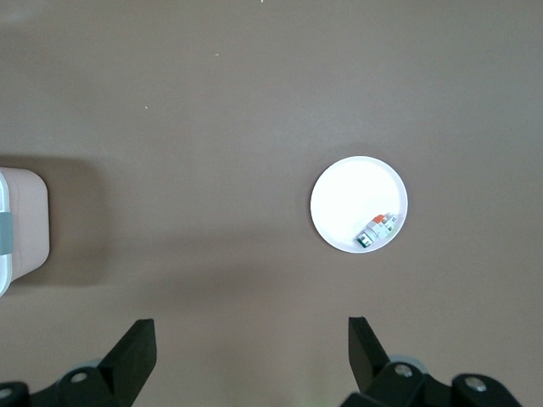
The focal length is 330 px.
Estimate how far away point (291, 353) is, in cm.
66.8
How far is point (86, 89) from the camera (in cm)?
62.0
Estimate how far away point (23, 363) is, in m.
0.672
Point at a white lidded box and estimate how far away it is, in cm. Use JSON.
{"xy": [22, 229], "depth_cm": 54.4}
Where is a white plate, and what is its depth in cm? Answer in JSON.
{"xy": [347, 200], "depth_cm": 63.4}
